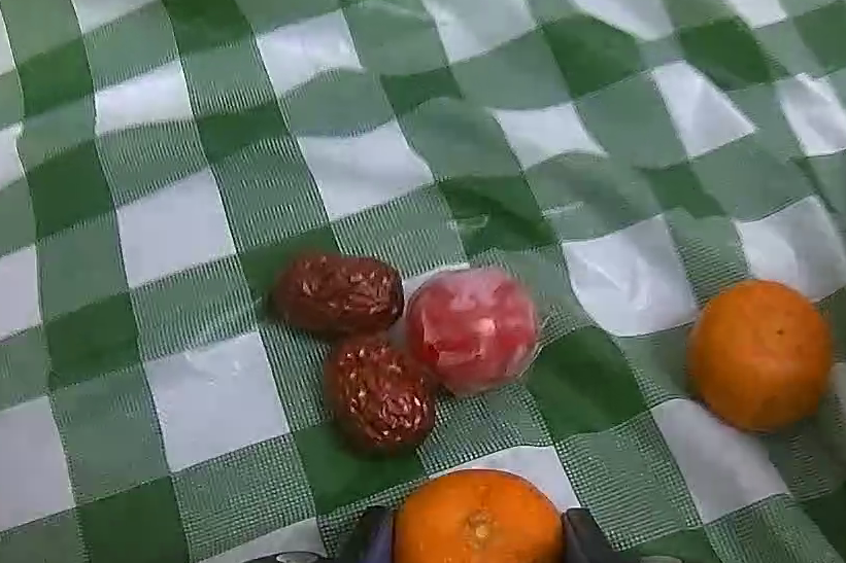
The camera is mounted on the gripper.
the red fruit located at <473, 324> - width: 3.1 centimeters
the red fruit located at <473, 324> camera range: 17.7 centimeters
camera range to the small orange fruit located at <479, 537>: 15.0 centimeters
